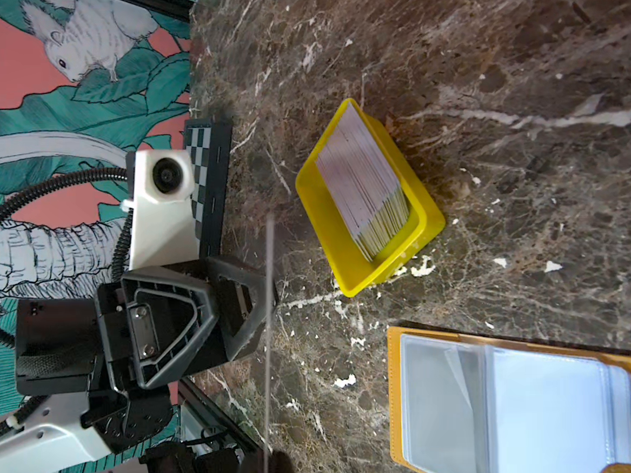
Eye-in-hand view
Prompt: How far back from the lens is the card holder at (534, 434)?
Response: roughly 22.7 centimeters

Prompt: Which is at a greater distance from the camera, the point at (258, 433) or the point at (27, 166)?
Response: the point at (27, 166)

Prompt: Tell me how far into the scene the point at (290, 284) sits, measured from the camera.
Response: roughly 43.9 centimeters

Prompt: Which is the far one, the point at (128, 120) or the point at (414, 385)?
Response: the point at (128, 120)

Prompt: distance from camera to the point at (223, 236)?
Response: roughly 59.2 centimeters

